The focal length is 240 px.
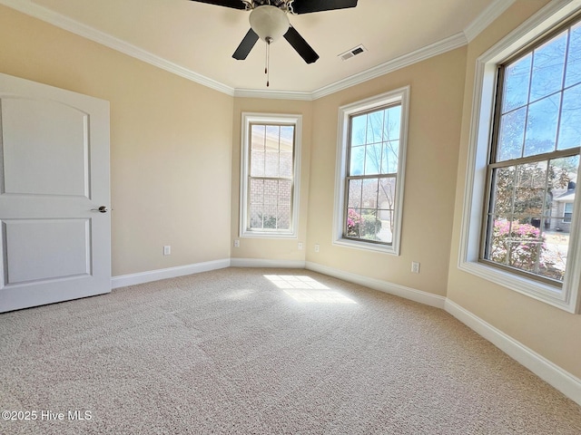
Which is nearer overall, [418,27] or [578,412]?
[578,412]

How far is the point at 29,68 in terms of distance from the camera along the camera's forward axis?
223 cm

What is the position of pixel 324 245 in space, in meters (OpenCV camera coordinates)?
(0.51, 0.42, 3.65)

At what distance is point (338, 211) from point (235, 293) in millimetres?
1765

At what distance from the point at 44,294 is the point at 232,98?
3.26 m

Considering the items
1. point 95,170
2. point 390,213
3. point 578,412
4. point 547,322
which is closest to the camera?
point 578,412

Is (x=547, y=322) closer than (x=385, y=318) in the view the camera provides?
Yes

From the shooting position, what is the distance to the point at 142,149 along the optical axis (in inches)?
116

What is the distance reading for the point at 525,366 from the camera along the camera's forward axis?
167 cm

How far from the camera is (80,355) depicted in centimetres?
159

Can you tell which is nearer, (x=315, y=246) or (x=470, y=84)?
(x=470, y=84)

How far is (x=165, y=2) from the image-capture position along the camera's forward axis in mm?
2055

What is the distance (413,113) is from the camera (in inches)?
107

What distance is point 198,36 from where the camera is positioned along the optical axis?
2.49m

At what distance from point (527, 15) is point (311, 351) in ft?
9.38

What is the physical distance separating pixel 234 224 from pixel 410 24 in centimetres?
320

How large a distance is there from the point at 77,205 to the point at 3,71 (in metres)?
1.26

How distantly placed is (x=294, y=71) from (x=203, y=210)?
2253 mm

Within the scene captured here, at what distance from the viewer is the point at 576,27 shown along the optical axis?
1.58 meters

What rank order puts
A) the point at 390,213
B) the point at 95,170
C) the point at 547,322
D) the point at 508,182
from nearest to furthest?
the point at 547,322 < the point at 508,182 < the point at 95,170 < the point at 390,213

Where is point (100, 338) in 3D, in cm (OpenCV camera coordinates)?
(-140, 89, 179)

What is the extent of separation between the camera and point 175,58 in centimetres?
294

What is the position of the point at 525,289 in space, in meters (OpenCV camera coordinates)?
(1.66, 0.51, 1.72)
